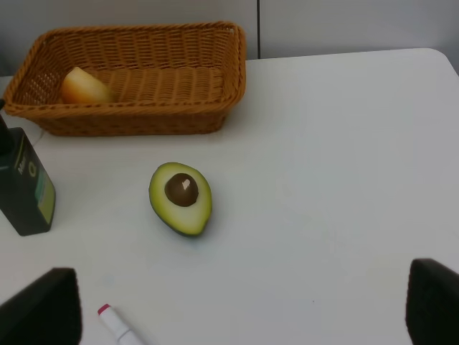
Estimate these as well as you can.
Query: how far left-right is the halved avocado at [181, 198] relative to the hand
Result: 2.0 inches to the left
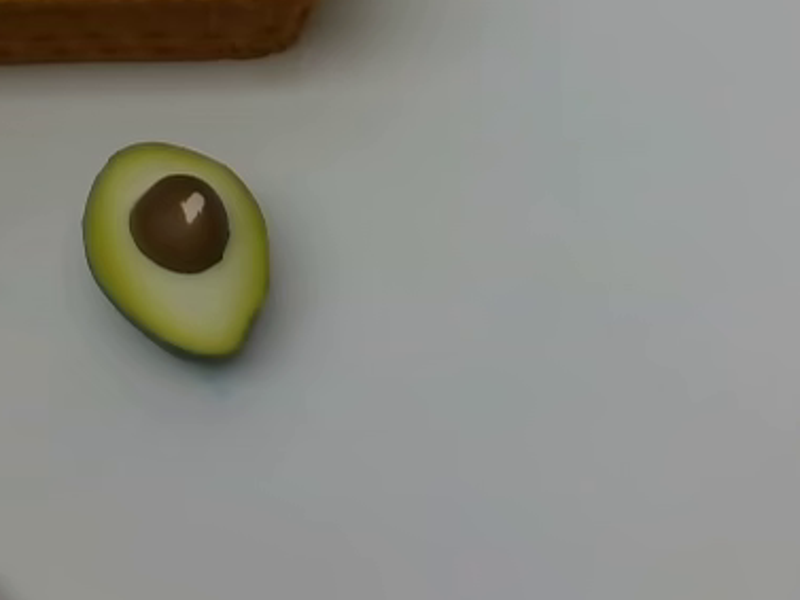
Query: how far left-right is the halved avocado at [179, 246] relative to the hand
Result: 2.0 inches to the left
